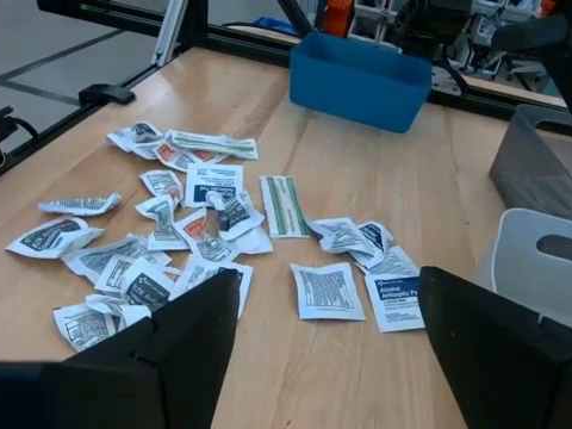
1. With a gradient filter shading the lower part of the frame, which of the white printed packet at <392, 290> or the green-striped strip at <271, 180> receives heavier shading? Return JSON.
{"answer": "the white printed packet"}
2. Suppose the white printed packet at <392, 290> was accidentally set down in the green-striped strip at <271, 180>'s spot. To return it, should it go left or right in this view? Return JSON.
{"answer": "right"}
3. Split the photo with one vertical cut so the white printed packet at <392, 290> and the green-striped strip at <271, 180> land in different parts: is the green-striped strip at <271, 180> in the left or right part? Return JSON.
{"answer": "left"}
4. If a gradient fades the image to black at its bottom edge, which of the white printed packet at <392, 290> or the green-striped strip at <271, 180> would be dimmed more? Return JSON.
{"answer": "the white printed packet"}
